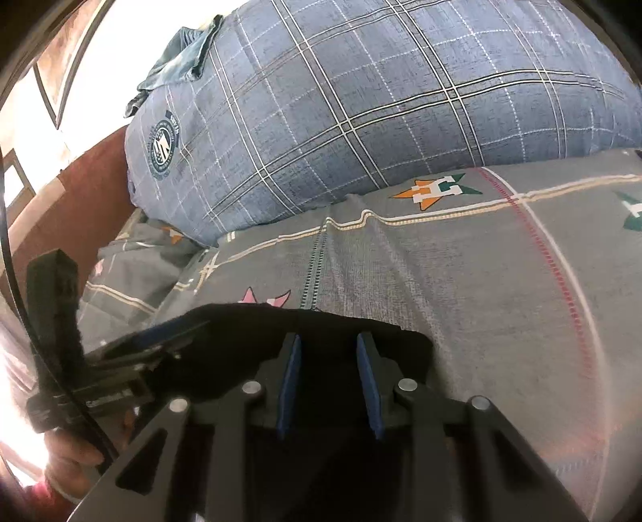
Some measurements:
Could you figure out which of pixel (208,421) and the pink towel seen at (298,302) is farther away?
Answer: I don't see a pink towel.
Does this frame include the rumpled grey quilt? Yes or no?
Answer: yes
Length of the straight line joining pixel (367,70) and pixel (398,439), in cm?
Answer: 38.0 centimeters
